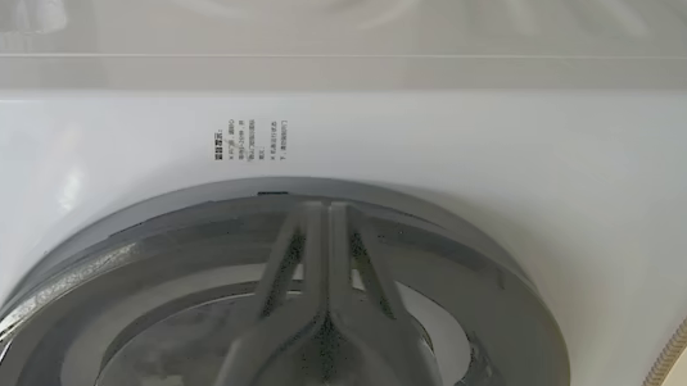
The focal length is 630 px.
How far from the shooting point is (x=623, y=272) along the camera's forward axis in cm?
52.4

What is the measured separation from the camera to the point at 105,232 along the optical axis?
412 millimetres

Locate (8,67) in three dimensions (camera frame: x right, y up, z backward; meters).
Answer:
(-0.213, 0.080, -0.383)

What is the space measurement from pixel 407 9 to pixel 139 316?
328mm

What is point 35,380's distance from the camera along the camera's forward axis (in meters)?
0.459

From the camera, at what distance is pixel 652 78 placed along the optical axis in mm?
445

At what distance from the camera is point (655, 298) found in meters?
0.547

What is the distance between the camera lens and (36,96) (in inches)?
14.44

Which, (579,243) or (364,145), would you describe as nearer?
(364,145)

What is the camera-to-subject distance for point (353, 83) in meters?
0.405

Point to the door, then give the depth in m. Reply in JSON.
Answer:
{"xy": [28, 378], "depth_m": 0.455}

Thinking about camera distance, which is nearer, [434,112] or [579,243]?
[434,112]

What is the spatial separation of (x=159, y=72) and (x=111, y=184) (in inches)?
3.20

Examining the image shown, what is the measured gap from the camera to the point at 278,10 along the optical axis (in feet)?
1.665

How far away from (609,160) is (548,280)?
0.113 metres

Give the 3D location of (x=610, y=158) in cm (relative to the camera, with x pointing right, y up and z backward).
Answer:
(18.7, 2.5, -45.6)

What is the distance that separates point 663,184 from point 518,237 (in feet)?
0.367
